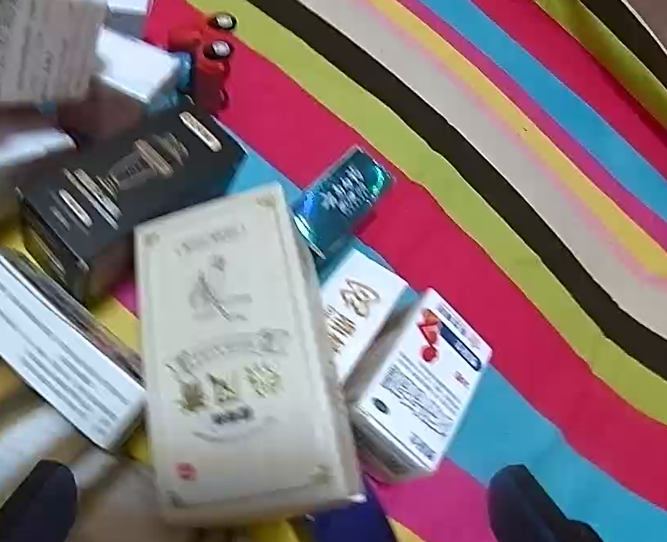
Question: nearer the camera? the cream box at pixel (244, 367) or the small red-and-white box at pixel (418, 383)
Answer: the cream box

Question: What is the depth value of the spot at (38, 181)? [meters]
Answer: about 0.146 m

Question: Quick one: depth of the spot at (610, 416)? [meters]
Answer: about 0.298 m

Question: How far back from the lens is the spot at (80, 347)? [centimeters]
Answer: about 13.0 cm

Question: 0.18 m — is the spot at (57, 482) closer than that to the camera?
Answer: yes

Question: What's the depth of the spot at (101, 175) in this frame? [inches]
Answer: about 6.2 in

